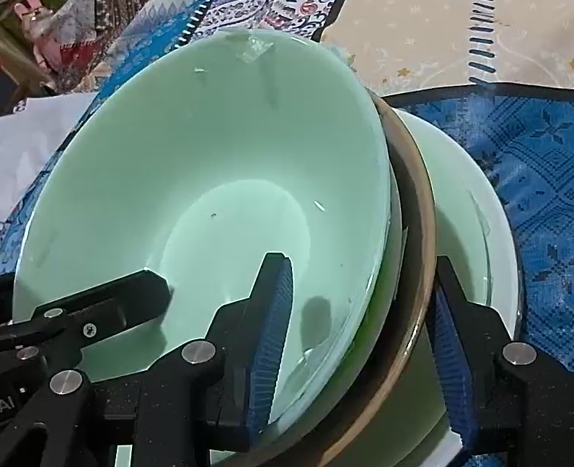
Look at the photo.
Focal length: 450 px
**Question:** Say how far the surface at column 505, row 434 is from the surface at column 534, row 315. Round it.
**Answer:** Estimated: 9 cm.

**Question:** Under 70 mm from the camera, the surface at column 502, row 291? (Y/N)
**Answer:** N

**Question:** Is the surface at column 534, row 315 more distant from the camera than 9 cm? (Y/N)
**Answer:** Y

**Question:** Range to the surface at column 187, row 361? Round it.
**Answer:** Roughly 8 cm from the viewpoint.

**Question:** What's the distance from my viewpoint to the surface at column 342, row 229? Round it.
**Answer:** Looks like 14 cm.

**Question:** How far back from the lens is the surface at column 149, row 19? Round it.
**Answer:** Roughly 61 cm.

